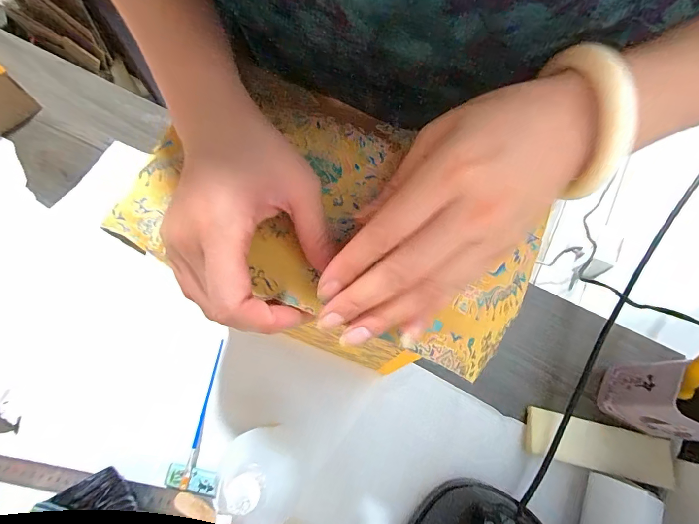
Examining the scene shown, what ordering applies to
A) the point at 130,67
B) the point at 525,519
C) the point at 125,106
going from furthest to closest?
the point at 130,67 → the point at 125,106 → the point at 525,519

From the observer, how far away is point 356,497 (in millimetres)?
388

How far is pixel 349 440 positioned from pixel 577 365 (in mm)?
297

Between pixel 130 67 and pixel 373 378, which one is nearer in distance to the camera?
pixel 373 378

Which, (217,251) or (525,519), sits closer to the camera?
(217,251)

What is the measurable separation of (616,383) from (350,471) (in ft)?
1.053

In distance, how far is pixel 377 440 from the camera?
41.4 centimetres

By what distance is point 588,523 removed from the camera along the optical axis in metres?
0.370

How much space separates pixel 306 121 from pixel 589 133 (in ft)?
0.576

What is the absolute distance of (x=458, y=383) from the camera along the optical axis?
448 mm

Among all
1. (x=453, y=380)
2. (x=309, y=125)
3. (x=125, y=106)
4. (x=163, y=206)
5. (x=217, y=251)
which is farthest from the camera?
(x=125, y=106)

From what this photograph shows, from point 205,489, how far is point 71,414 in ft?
0.654

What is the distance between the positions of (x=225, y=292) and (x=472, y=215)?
0.391 ft

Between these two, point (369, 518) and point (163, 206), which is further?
point (369, 518)

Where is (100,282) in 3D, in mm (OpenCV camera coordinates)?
(-471, 39, 674)

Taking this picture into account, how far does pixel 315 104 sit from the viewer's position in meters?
0.258

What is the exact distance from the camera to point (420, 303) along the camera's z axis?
0.569 ft

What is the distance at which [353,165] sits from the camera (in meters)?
0.248

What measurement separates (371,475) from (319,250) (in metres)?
0.311

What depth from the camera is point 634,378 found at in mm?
393

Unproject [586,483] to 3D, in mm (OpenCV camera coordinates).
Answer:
(260, 242, 391)

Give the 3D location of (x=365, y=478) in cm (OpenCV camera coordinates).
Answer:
(1.7, 23.9, 39.4)

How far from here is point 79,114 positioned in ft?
1.978
